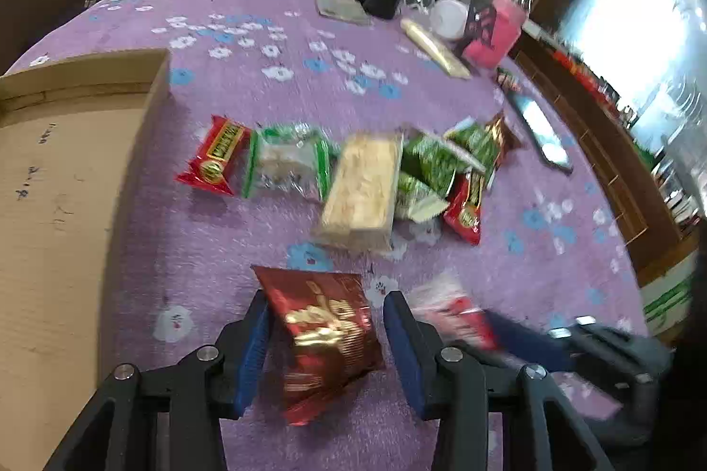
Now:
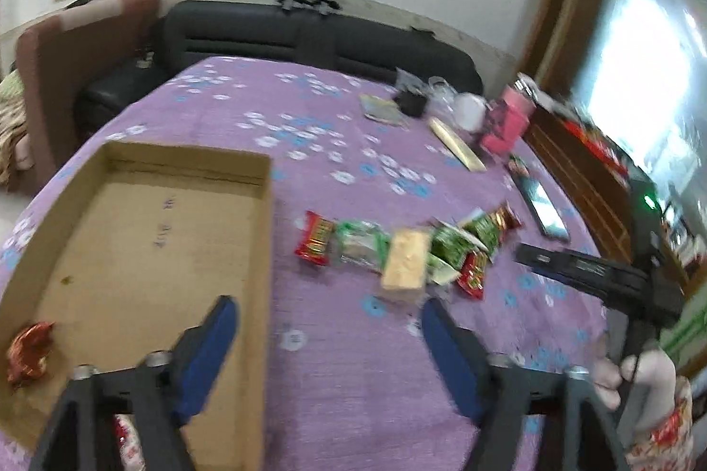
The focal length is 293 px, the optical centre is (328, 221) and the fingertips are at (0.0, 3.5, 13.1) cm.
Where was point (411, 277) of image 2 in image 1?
[371, 210]
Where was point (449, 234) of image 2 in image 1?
[429, 145]
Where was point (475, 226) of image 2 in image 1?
[465, 138]
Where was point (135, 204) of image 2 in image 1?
[10, 148]
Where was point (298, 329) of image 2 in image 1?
[183, 306]
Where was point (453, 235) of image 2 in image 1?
[435, 146]
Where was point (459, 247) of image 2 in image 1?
[444, 165]
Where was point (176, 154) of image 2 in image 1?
[57, 72]
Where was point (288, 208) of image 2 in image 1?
[191, 117]
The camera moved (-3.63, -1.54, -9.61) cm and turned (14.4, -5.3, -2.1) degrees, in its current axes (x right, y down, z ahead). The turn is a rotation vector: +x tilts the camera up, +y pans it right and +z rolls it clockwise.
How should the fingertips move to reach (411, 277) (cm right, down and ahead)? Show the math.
Same point in image 1: (371, 210)
Lens distortion: too large to triangulate
Estimated depth ≈ 24.1 cm
Right of the camera ≈ 7.1 cm
Down from the camera ≈ 4.8 cm
Offset = (right, down, depth) - fingertips = (7.1, 4.8, 24.1) - (0.0, 3.5, 13.1) = (7.1, 1.3, 11.0) cm
Between the fingers? no
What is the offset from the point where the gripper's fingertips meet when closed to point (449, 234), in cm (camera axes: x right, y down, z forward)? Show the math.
Same point in image 1: (429, 145)
Lens distortion: too large to triangulate
Estimated depth ≈ 28.0 cm
Right of the camera ≈ 12.3 cm
Down from the camera ≈ 1.3 cm
Offset = (right, down, depth) - fingertips = (12.3, 1.3, 28.0) - (0.0, 3.5, 13.1) = (12.3, -2.2, 14.9) cm
Between the fingers? no
